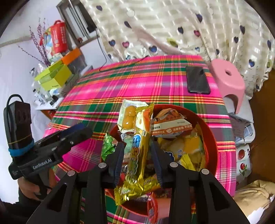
If you measured straight from the long gold snack bar located at x=137, y=155 to the red round bowl located at x=212, y=136 with a ruler, what would you get? A rough figure will do.
13cm
If you measured straight from the black phone located at x=197, y=80 to the spot at pixel x=112, y=71 with a ruler, what would you get? A rough figure will do.
43cm
If you measured straight from the spot at pixel x=65, y=98 to the spot at pixel x=89, y=135 with a ruler, what would you get? A rough figure will do.
54cm
If you measured straight from the spot at pixel x=206, y=106 to the spot at pixel x=98, y=170 with a ruler, what would you get? A rough figure will do.
29cm
If you measured straight from the spot at pixel x=77, y=94 to the spot at pixel x=133, y=113 with a ruler, what would you get? A rough figure will do.
44cm
How far does the camera sit from the spot at pixel x=133, y=113? A rough figure will do.
21cm
What distance separates the red round bowl located at x=212, y=136 from the camera? A rough figure will do.
15cm
